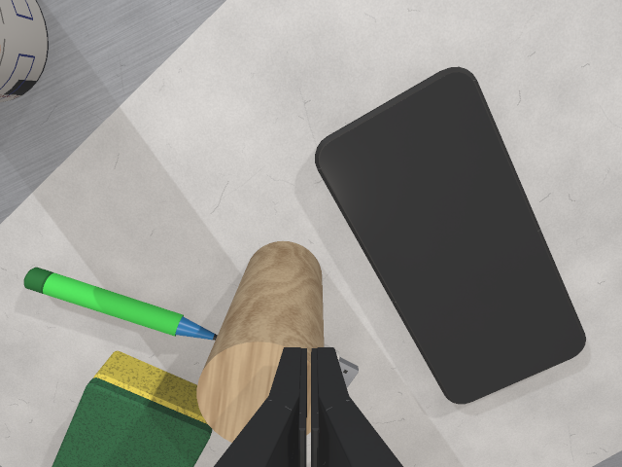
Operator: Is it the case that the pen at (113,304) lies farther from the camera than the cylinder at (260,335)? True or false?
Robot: True.
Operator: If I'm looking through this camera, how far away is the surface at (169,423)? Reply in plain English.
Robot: 18.7 cm, roughly.
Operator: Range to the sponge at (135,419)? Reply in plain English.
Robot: Its depth is about 18.6 cm.
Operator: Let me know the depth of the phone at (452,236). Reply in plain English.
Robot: Maybe 17.9 cm.
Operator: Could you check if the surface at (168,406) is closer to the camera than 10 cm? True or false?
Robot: False.
